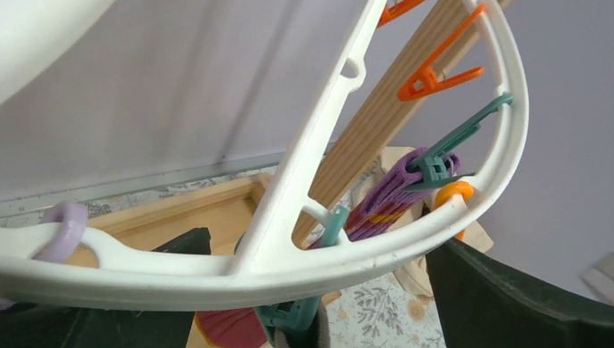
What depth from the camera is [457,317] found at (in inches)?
4.39

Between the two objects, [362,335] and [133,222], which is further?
[362,335]

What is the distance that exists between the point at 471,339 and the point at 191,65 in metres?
0.46

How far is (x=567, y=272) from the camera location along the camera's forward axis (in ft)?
2.14

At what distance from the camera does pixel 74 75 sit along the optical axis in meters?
0.41

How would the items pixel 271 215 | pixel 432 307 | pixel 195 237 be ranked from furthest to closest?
pixel 432 307, pixel 195 237, pixel 271 215

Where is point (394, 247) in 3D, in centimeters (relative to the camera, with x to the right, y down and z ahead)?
(2.4, 2.0, 10.4)

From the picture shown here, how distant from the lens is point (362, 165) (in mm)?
451

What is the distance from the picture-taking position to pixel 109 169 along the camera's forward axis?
0.55m

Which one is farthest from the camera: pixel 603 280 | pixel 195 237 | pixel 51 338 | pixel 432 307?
pixel 432 307

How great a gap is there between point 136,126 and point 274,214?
1.564ft

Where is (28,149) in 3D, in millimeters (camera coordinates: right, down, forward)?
(-322, -29, 453)

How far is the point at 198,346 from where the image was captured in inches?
18.66

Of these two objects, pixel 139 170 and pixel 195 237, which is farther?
pixel 139 170

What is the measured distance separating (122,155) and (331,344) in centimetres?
41.0

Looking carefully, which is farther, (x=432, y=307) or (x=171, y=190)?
(x=432, y=307)

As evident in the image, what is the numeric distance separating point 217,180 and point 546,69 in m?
0.59

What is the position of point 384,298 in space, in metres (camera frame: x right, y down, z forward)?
(0.137, 0.221, 0.664)

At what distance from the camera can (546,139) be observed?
65.1cm

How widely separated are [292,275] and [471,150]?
30.43 inches

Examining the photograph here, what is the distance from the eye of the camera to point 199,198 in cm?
57.2

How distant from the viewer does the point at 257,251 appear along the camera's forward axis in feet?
0.30

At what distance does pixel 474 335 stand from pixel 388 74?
33.6 centimetres
